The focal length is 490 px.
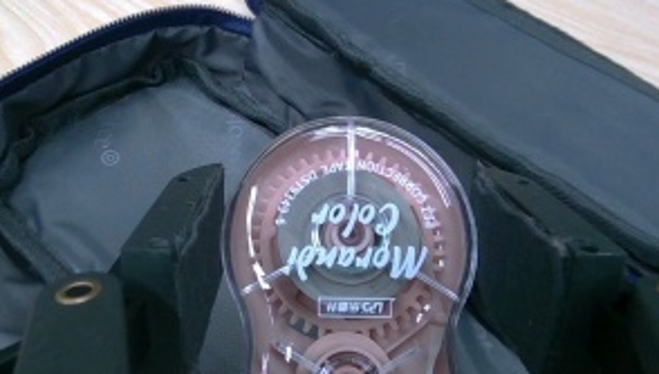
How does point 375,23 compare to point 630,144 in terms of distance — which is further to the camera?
point 375,23

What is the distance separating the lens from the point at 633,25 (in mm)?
232

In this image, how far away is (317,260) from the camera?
0.087 meters

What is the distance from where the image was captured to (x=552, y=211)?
81mm

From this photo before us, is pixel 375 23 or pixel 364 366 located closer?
pixel 364 366

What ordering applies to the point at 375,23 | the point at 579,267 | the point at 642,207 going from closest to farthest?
the point at 579,267 → the point at 642,207 → the point at 375,23

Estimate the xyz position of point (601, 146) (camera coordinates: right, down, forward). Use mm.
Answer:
(85, -13, 155)

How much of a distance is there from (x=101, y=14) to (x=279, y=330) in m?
0.213

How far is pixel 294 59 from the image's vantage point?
7.43 inches

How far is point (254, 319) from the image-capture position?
84 mm

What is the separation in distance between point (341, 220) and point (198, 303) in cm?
2.9

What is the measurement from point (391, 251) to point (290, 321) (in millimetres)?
21

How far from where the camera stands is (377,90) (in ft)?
0.553

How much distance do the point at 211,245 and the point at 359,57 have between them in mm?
103

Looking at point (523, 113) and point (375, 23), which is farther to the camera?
point (375, 23)

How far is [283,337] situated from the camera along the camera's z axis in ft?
0.270

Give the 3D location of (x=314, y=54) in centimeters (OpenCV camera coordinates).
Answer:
(-0.6, -5.0, 18.3)

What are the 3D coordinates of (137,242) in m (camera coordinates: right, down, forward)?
(-0.028, 0.008, 0.069)

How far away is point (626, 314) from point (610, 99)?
0.425 ft

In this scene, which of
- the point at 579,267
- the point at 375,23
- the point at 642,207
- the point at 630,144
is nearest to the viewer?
the point at 579,267

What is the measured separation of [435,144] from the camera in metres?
0.161

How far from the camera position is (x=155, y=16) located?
180mm

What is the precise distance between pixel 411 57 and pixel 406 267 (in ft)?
0.351
